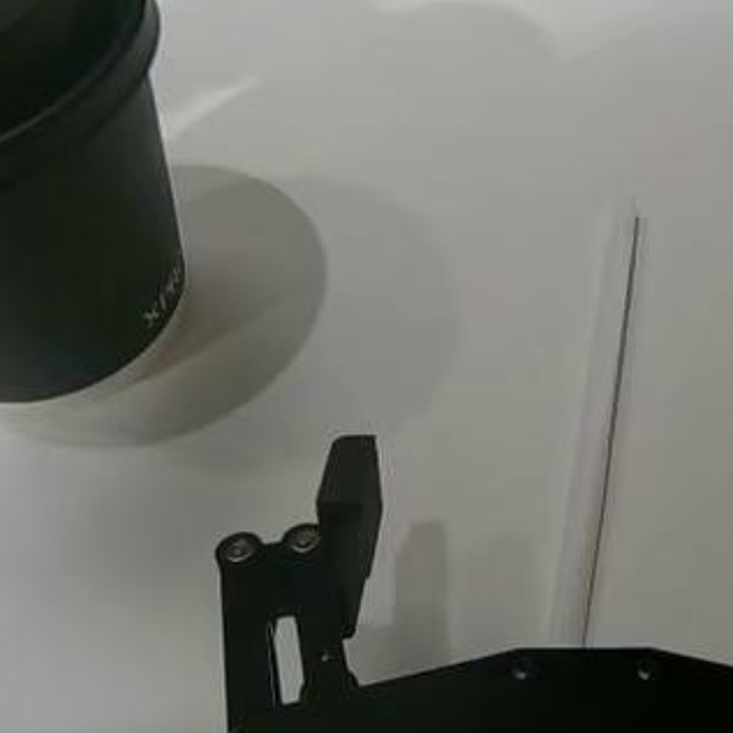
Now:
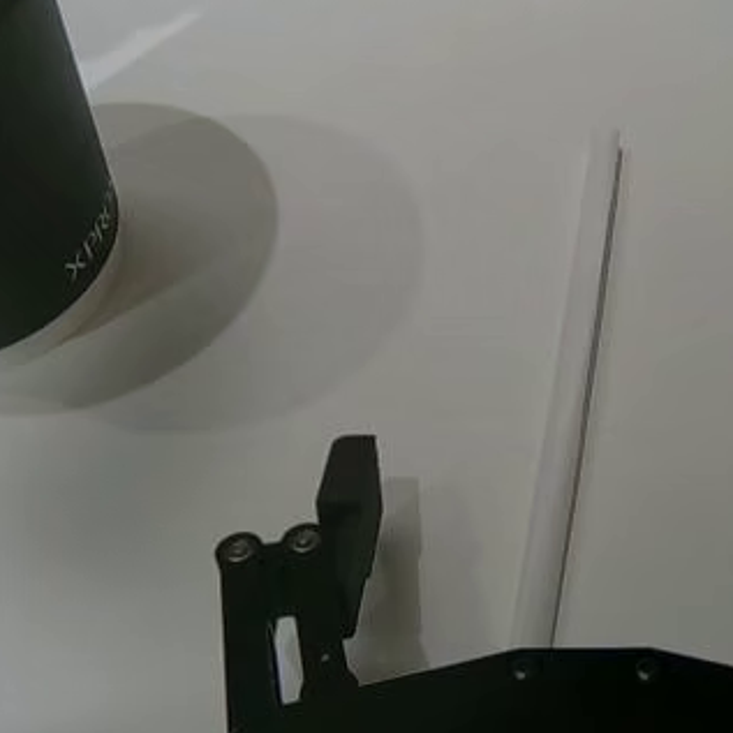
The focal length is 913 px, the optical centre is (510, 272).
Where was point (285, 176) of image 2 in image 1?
[333, 234]
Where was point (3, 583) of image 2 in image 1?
[82, 600]
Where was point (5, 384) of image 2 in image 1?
[81, 420]
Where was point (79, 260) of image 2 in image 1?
[155, 310]
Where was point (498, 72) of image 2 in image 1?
[526, 142]
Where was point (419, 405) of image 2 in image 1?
[456, 447]
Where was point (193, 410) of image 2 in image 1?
[251, 447]
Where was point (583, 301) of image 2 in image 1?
[604, 355]
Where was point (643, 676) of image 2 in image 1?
on the gripper
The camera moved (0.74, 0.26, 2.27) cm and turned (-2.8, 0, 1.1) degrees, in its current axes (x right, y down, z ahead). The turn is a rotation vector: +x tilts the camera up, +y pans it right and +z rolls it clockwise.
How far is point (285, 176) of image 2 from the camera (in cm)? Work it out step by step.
Match in image 1: (333, 234)
Lens distortion: small
With the camera's turn undone = (333, 234) rotated by (2.8, 0, -1.1) degrees = (331, 193)
Disparity in x = 331 - 285 = 46 px
Pixels from centre = 331 - 510 = -179 px
Depth = (focal length * move right - pixels from centre * move ahead) / disparity = (913 * 0.74 - (-179) * 2.27) / 46 = (675.62 - (-406.33)) / 46 = 1081.95 / 46 = 23.5 cm
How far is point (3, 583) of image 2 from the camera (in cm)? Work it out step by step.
Match in image 1: (82, 600)
Lens distortion: small
With the camera's turn undone = (82, 600) rotated by (2.8, 0, -1.1) degrees = (95, 558)
Disparity in x = 95 - 3 = 92 px
Pixels from centre = 95 - 510 = -415 px
Depth = (focal length * move right - pixels from centre * move ahead) / disparity = (913 * 0.74 - (-415) * 2.27) / 92 = (675.62 - (-942.05)) / 92 = 1617.67 / 92 = 17.6 cm
